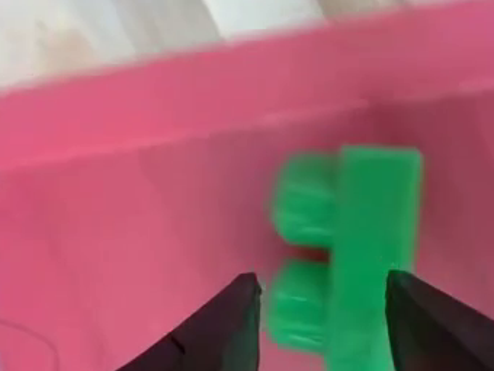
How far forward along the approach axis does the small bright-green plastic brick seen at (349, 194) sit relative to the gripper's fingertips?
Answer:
Approximately 30 millimeters.
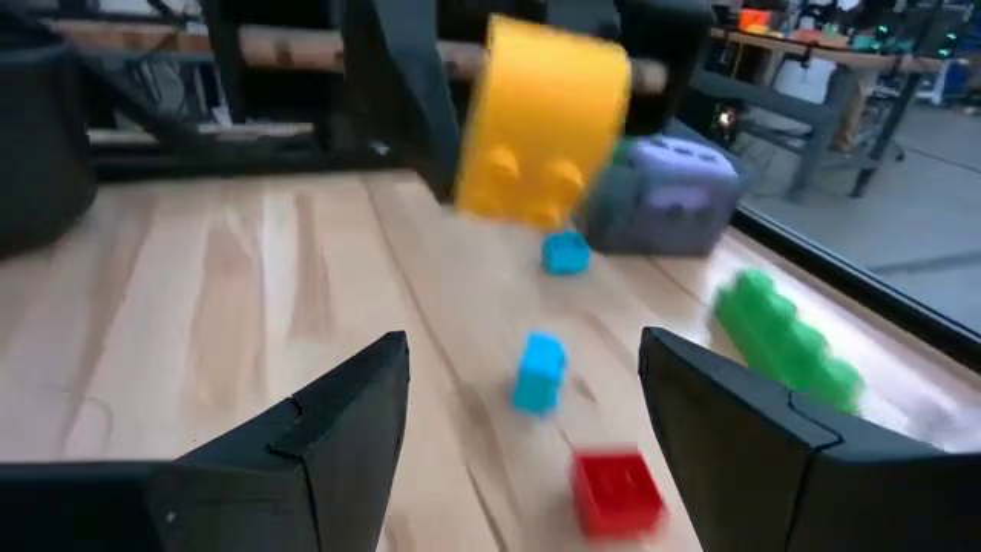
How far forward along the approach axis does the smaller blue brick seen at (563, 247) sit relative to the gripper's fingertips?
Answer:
Approximately 290 millimeters.
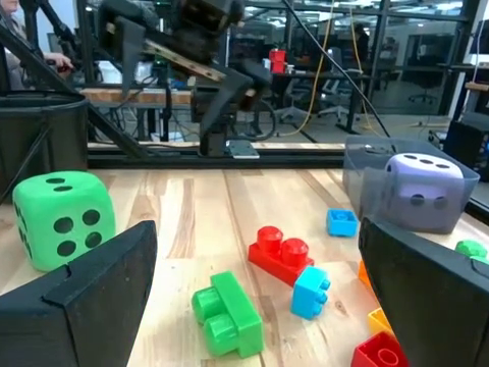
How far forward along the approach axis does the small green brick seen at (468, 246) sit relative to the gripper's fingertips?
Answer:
Approximately 195 millimeters.
